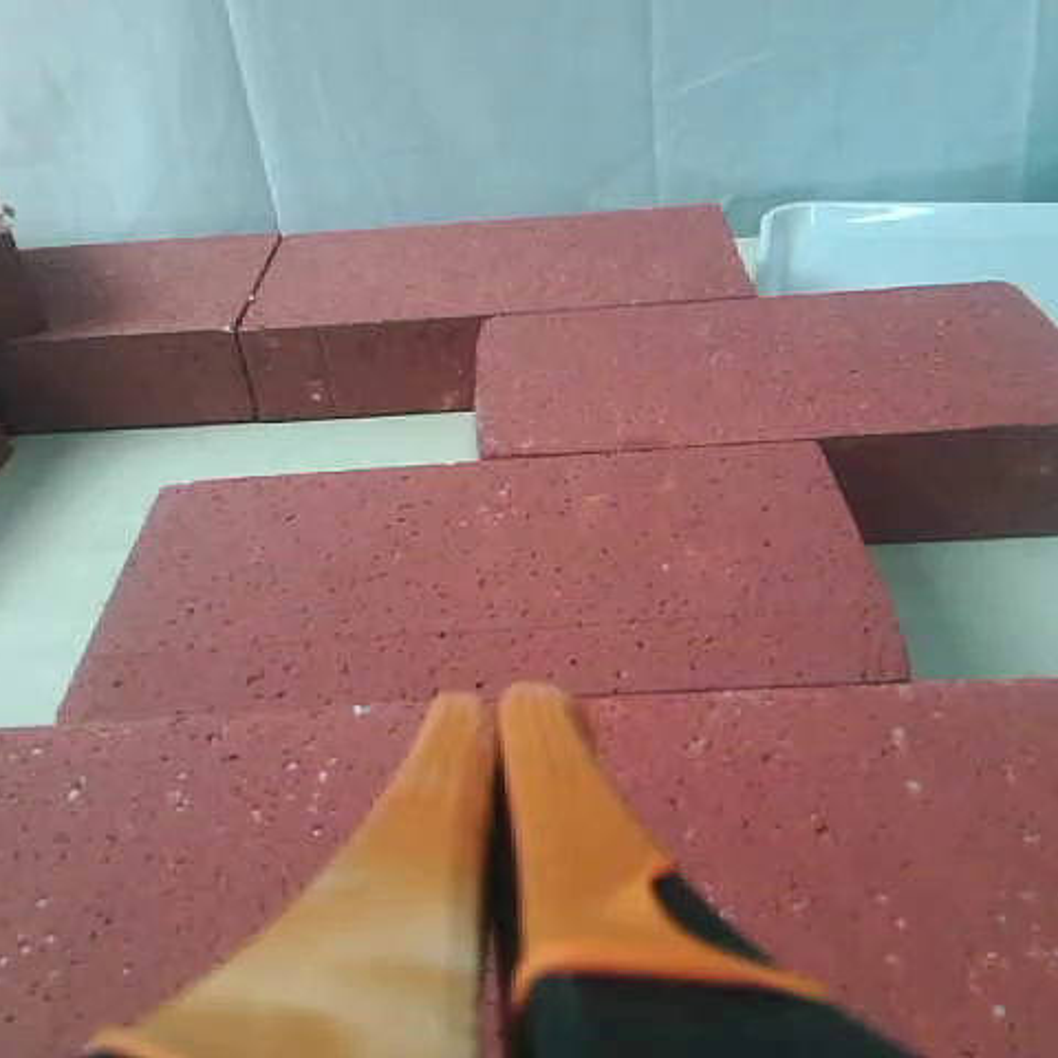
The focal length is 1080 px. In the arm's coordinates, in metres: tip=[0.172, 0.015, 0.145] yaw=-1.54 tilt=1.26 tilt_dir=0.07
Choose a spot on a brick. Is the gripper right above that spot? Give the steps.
Brick: at (964, 419)
Where the gripper would land: below the picture
Offset right in the picture ≈ 0.153 m
Offset up in the picture ≈ 0.243 m
Picture right, in the arm's axes = (cos(yaw), sin(yaw)) = (cos(-1.54), sin(-1.54)) = (0.031, -1.000)
Picture up, in the arm's axes = (-sin(yaw), cos(yaw)) = (1.000, 0.031)
Move = offset right × picture right + offset up × picture up = 0.153 × (0.031, -1.000) + 0.243 × (1.000, 0.031) = (0.248, -0.145) m
Goal = tip + move = (0.172, 0.015) + (0.248, -0.145) = (0.420, -0.130) m
Distance to move = √(0.248² + (-0.145)²) = 0.287 m
Lined up (within 0.02 m)? 0.287 ≥ 0.02, so no
